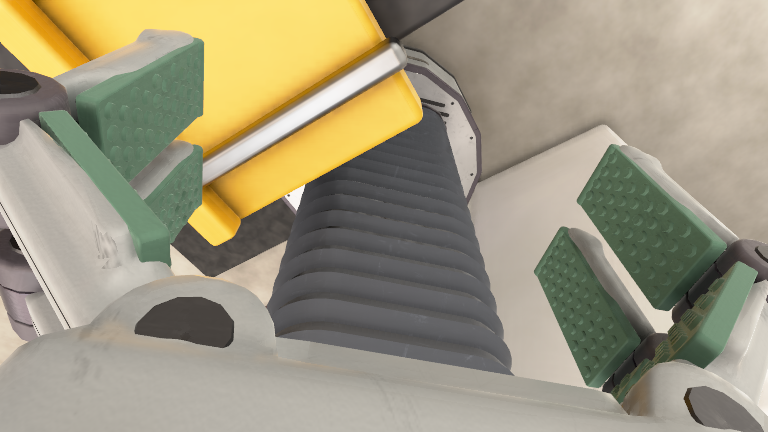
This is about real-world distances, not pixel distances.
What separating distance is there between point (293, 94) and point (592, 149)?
1.18m

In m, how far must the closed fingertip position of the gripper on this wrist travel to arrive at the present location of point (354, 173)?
0.59

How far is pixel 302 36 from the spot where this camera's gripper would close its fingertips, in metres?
0.26

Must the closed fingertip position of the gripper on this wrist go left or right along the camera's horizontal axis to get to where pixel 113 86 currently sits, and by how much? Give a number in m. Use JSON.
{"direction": "left", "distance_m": 0.051}

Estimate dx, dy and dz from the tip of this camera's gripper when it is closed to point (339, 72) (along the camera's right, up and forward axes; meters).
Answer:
(-0.039, 0.101, 0.212)

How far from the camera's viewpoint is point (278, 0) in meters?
0.32

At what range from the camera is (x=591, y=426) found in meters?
0.04

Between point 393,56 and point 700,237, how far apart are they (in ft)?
0.90

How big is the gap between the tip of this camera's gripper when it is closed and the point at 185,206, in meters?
0.06

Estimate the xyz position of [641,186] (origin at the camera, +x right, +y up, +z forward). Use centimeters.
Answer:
(6.4, 0.7, 10.6)

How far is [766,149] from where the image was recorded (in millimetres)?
1432

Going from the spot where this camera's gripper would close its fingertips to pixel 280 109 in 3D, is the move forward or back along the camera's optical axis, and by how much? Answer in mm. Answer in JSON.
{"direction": "forward", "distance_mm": 229}

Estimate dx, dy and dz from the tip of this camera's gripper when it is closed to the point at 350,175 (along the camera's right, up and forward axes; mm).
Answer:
(-60, 55, 586)

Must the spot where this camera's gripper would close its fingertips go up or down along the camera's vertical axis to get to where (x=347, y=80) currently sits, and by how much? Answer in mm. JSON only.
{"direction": "up", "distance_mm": 94}

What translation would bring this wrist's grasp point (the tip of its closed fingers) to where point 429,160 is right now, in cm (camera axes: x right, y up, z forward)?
(8.6, 9.6, 71.4)

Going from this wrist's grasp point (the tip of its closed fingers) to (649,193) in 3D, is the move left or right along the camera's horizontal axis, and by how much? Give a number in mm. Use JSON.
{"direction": "right", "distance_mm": 61}

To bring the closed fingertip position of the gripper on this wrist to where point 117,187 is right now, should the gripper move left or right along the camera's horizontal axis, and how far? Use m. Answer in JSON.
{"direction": "left", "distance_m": 0.037}

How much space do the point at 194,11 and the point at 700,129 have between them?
1.59m

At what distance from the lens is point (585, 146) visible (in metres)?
1.33

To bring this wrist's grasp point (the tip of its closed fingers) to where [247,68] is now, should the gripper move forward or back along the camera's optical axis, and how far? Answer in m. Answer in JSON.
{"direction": "forward", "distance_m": 0.223}
